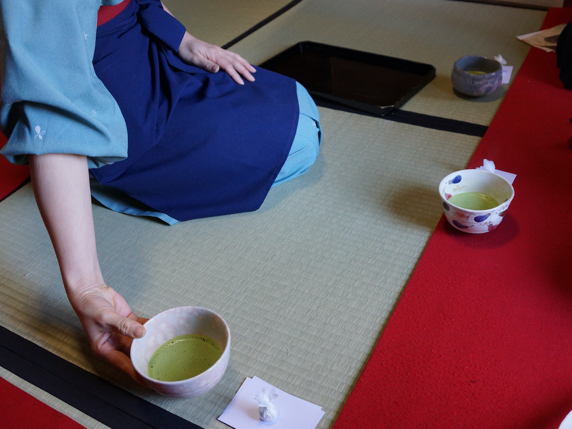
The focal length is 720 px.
whats closer to the camera the black lacquer tray at (353, 76) or the spot at pixel (435, 285)
spot at pixel (435, 285)
Along the viewing direction, how far away is the navy blue apron at (190, 121) in m?
1.48
Can you tell if the spot at pixel (21, 205) is more than 3 m away from the camera? (Y/N)
N
